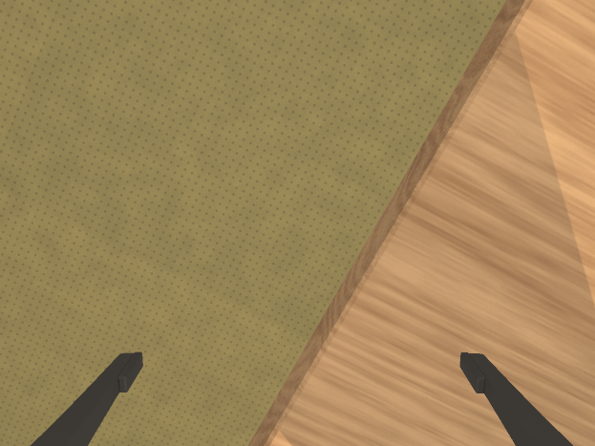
Which one is farther, camera-wise: the spot at pixel column 416, row 99 or the spot at pixel column 112, row 419?
spot at pixel column 112, row 419
From this vantage point, how far off is the spot at pixel column 191, row 229 (meters)? Roughly is fine. Just the number.
1.16
If I drew a straight line from the spot at pixel column 180, row 99 to the spot at pixel column 265, row 35, how long would it be (meters)? Roughly is fine. Just the number.
0.24
Give the 3D distance separating the spot at pixel column 191, row 229 and the spot at pixel column 80, row 208. In meters, please. Roughly is fine. Just the number.
0.26
how far away is the spot at pixel column 265, row 35 from the camera in this shot
In meters, please. Roughly is fine. Just the number.
1.06
How far from the camera would you say the spot at pixel column 80, row 208 is (meters)? Roughly is fine. Just the number.
1.15
